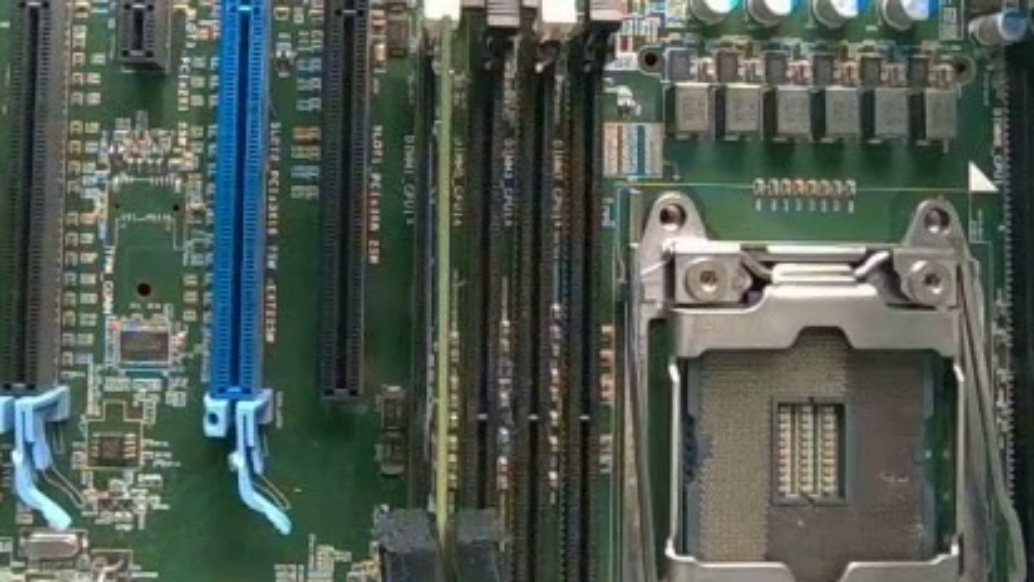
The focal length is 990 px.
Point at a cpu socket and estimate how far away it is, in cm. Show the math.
Position in the image: (814, 440)
Endpoints: (621, 444), (999, 455)
Apparent span = sqrt((999 - 621)^2 + (455 - 444)^2) = 378 px
True span ≈ 7.9 cm
Distance = focal length * true span / apparent span = 990 * 7.9 / 378 = 20.7 cm
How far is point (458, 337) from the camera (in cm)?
20.1
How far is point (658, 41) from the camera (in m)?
0.208
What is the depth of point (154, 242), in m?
0.202
